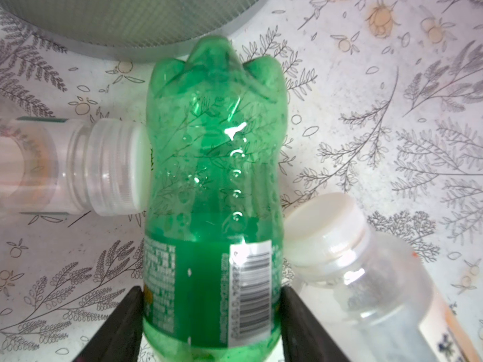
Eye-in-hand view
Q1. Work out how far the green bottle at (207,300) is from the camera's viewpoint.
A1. Approximately 7.4 cm

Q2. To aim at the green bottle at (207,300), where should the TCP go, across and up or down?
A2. Left 0.1 cm, up 1.9 cm

